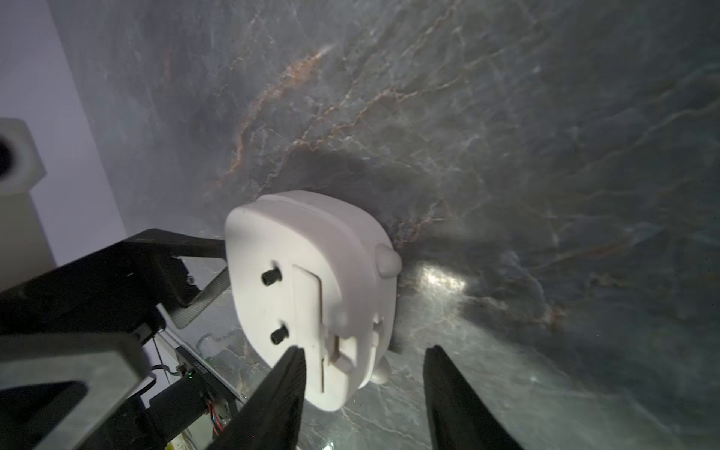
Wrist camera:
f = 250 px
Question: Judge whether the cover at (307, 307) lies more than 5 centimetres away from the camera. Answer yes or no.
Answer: yes

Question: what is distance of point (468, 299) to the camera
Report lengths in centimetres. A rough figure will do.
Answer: Approximately 10 centimetres.

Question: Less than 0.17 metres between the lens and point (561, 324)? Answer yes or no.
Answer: yes

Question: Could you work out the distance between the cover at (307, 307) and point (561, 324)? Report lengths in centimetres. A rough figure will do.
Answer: Looks like 9 centimetres.

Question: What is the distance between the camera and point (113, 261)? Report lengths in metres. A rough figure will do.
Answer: It's 0.15 metres away.

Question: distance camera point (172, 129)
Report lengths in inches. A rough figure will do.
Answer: 9 inches.

